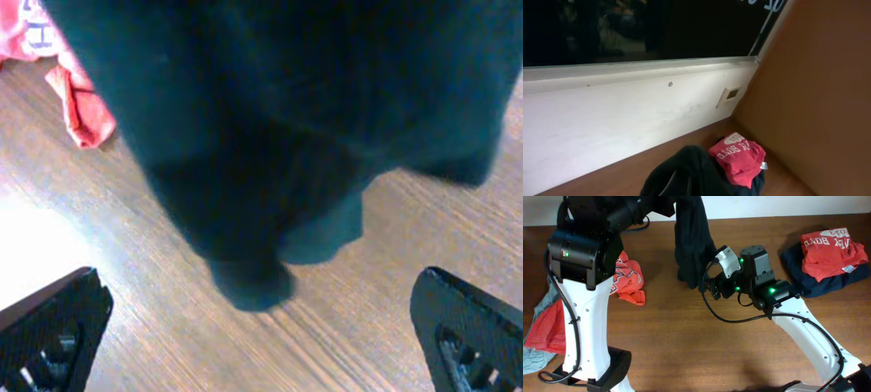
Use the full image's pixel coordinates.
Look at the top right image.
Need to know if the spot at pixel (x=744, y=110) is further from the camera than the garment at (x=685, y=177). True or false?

true

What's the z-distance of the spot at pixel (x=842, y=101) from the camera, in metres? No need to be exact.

0.69 metres, roughly.

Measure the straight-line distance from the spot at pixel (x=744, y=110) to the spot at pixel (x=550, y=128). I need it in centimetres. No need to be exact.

About 89 centimetres, straight-line.

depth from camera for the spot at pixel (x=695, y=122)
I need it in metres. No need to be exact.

Somewhere near 0.86 metres.

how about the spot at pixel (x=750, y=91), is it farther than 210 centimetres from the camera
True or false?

false

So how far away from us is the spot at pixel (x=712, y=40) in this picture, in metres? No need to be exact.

About 0.67 metres from the camera.

